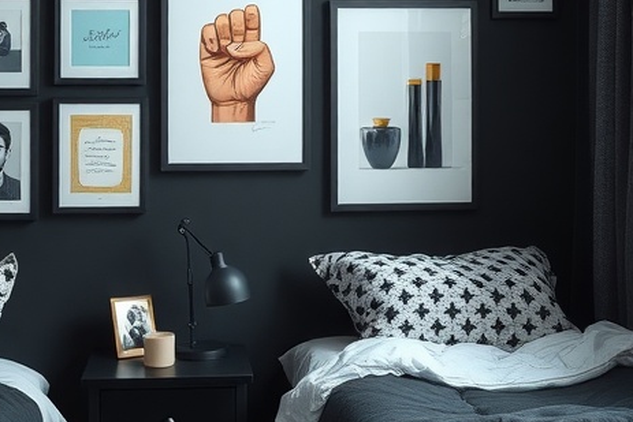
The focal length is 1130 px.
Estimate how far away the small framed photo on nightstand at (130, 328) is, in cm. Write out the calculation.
Edges: (132, 296), (132, 359)
Actual size ≈ 18.7 cm
Size in the image = 359 - 296 = 63 px
Depth = focal length * actual size / size in the image = 1130 * 18.7 / 63 = 335.4 cm
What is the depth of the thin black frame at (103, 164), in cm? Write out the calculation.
Edges: (97, 101), (97, 212)
Actual size ≈ 35.0 cm
Size in the image = 212 - 101 = 111 px
Depth = focal length * actual size / size in the image = 1130 * 35.0 / 111 = 356.3 cm
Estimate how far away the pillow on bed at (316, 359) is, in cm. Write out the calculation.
Edges: (288, 383), (355, 338)
Actual size ≈ 23.7 cm
Size in the image = sqrt((355 - 288)^2 + (383 - 338)^2) = 81 px
Depth = focal length * actual size / size in the image = 1130 * 23.7 / 81 = 330.6 cm
